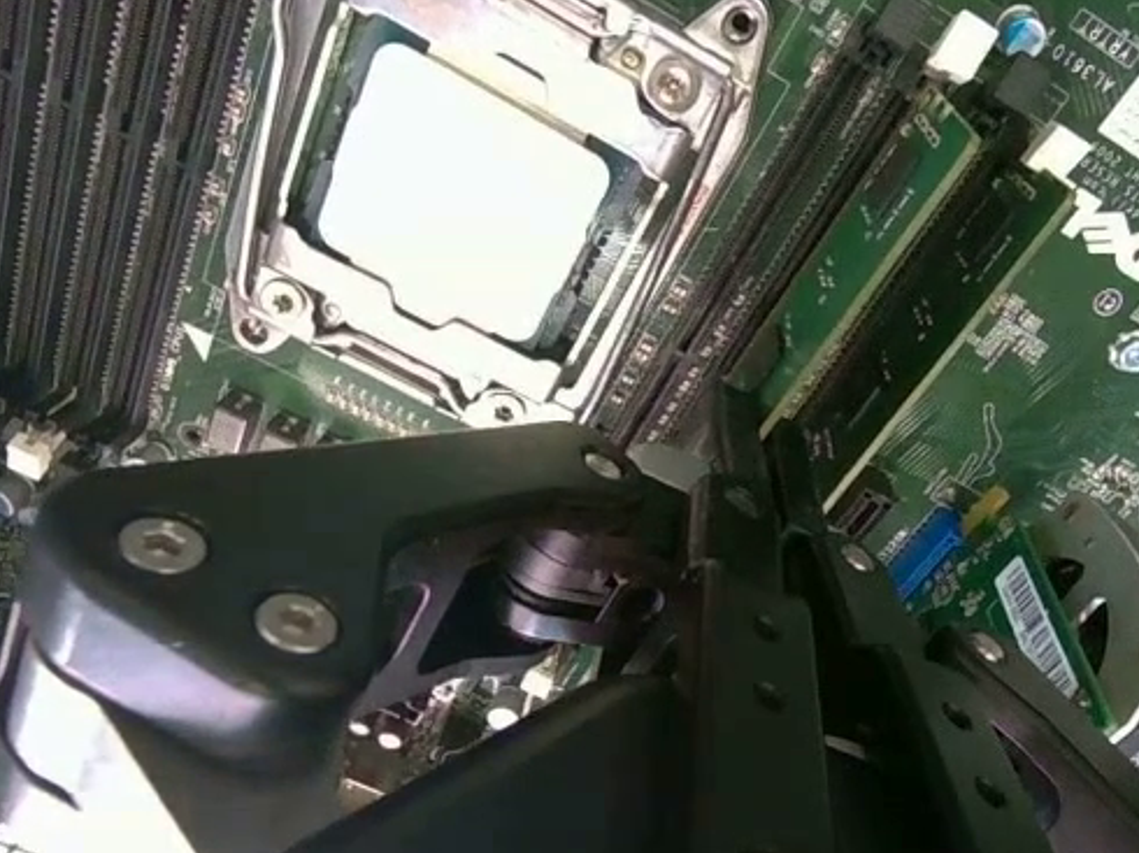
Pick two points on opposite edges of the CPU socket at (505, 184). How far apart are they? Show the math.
Actual span: about 7.8 cm
Endpoints: (261, 127), (698, 229)
Apparent span = sqrt((698 - 261)^2 + (229 - 127)^2) = 449 px
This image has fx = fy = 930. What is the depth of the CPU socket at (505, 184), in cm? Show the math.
Distance = focal length * actual span / apparent span = 930 * 7.8 / 449 = 16.2 cm
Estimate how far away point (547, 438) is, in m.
0.119
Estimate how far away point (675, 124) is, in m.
0.153
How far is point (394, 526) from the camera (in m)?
0.089
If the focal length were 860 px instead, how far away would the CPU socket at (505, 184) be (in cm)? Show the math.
Distance = focal length * actual span / apparent span = 860 * 7.8 / 449 = 14.9 cm
